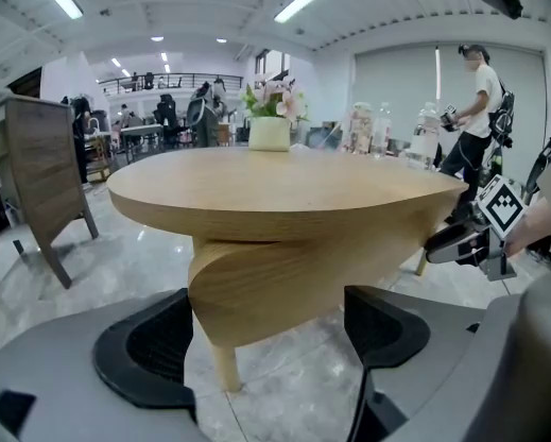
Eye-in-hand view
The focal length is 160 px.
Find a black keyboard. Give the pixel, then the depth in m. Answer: I can't find the black keyboard in this picture.
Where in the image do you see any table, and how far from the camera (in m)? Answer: (287, 194), 0.09 m
